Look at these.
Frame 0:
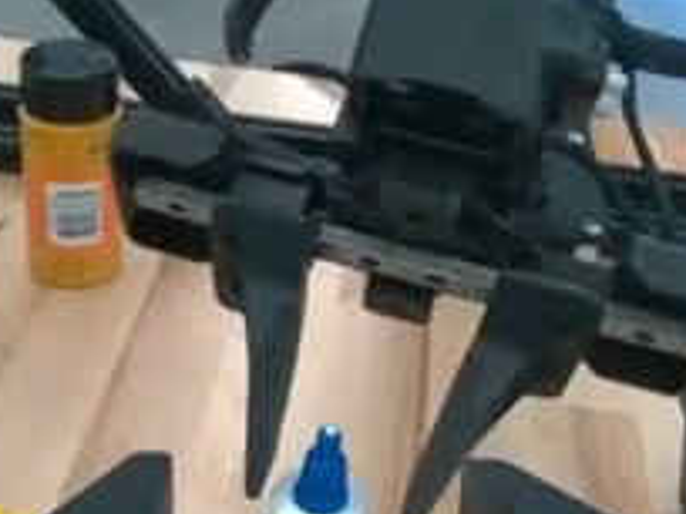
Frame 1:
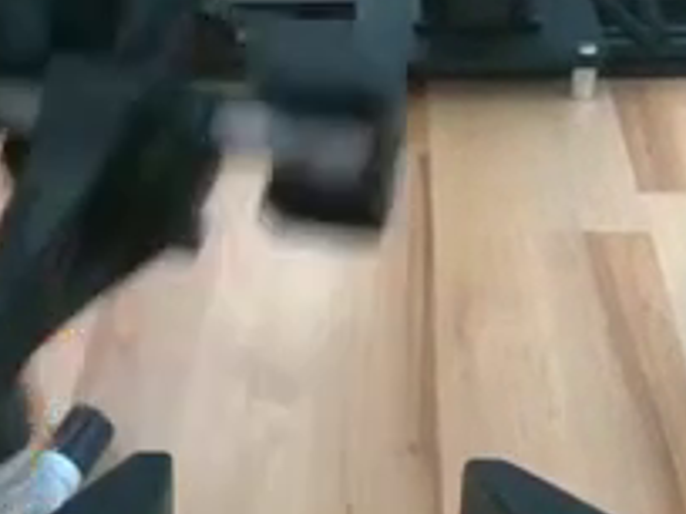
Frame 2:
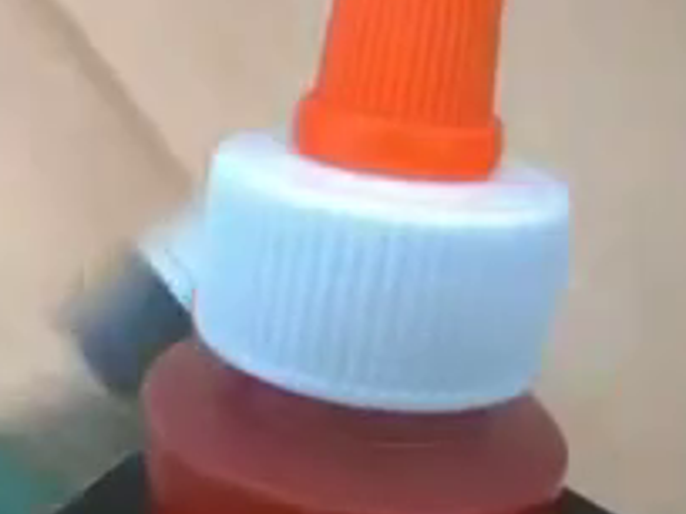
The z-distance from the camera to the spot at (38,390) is 9.5 inches.
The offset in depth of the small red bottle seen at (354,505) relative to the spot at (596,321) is -5.4 inches.
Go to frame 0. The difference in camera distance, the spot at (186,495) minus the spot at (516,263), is 4.2 inches.
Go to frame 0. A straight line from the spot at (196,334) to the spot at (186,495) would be 4.1 inches long.
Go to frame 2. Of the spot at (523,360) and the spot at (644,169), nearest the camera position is the spot at (523,360).
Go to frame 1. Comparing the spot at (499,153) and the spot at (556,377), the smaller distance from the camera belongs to the spot at (556,377).
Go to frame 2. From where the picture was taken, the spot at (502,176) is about 3.1 inches away.
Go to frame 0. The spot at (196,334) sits 19.9 inches from the camera.
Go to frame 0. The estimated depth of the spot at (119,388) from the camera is 18.4 inches.
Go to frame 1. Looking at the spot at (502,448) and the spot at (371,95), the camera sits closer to the spot at (371,95).
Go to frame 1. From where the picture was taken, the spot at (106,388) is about 16.2 inches away.
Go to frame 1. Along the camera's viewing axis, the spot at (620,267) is 18.4 inches out.
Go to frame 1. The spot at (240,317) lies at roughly 17.5 inches from the camera.
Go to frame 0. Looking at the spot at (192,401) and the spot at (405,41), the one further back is the spot at (192,401).
